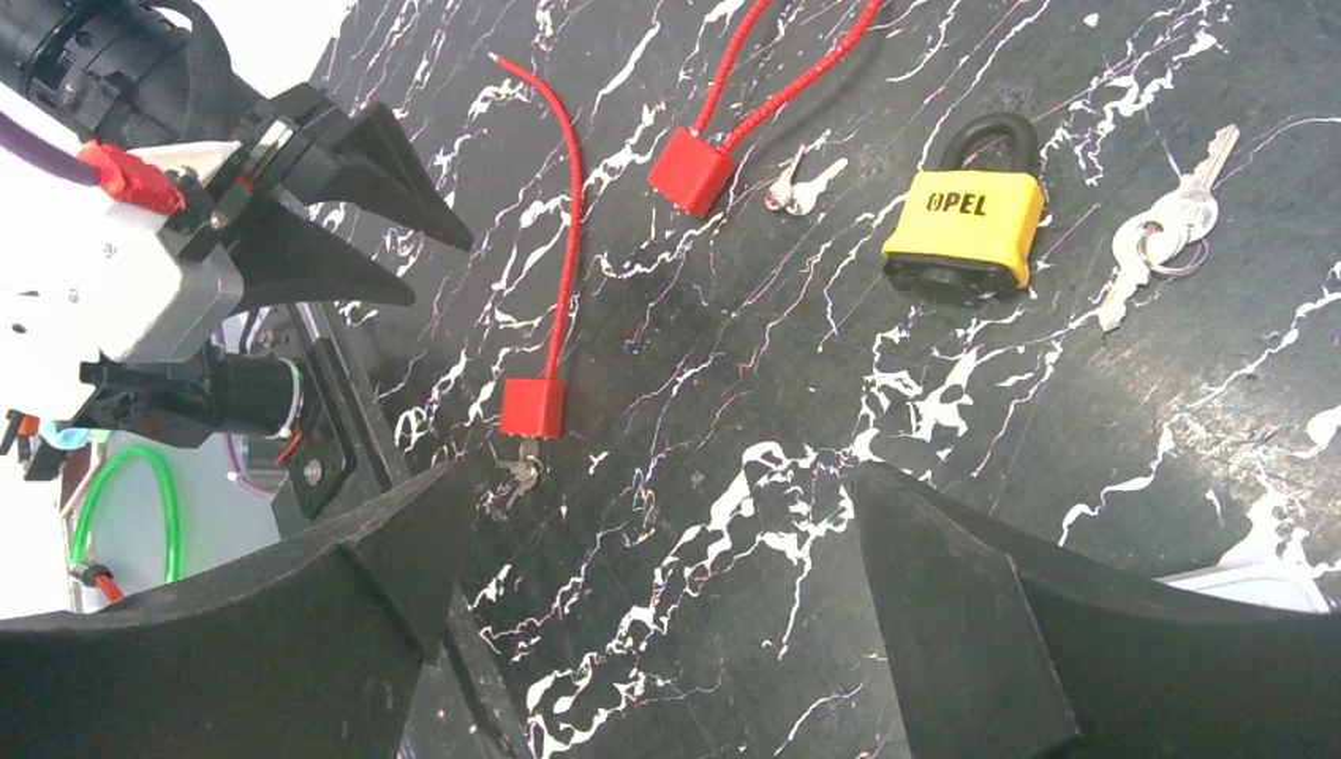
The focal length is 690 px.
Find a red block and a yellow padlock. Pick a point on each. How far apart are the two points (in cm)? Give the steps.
Red block: pixel (691, 173), depth ≈ 32.4 cm
Yellow padlock: pixel (962, 241), depth ≈ 23.6 cm
Difference in the image plane ≈ 10.4 cm
Depth difference = 32.4 − 23.6 = 8.8 cm
Straight-line distance = √(difference in the image plane² + depth difference²) = √(10.4² + 8.8²) = 13.6 cm
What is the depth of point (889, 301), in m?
0.28
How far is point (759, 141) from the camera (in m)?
0.33
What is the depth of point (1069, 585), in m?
0.08
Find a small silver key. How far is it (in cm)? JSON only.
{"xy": [780, 190], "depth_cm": 31.4}
